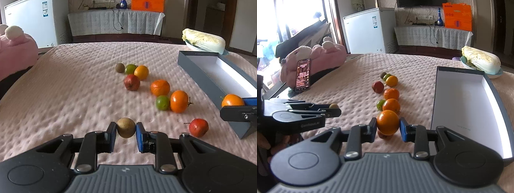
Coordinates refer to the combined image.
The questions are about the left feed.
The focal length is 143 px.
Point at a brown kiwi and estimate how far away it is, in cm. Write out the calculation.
Position in the image: (126, 127)
Edges: (126, 117), (126, 138)
Apparent size = 138 - 117 = 21 px
True size ≈ 2.2 cm
Depth = focal length · true size / apparent size = 143 · 2.2 / 21 = 15.0 cm
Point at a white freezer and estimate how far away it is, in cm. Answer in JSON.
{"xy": [33, 16], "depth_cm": 129.4}
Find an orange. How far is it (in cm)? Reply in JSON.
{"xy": [232, 100], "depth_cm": 14.1}
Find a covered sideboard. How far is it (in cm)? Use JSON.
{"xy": [115, 21], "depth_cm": 162.0}
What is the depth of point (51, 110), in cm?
24.6
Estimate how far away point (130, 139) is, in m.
0.204
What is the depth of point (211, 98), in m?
0.276
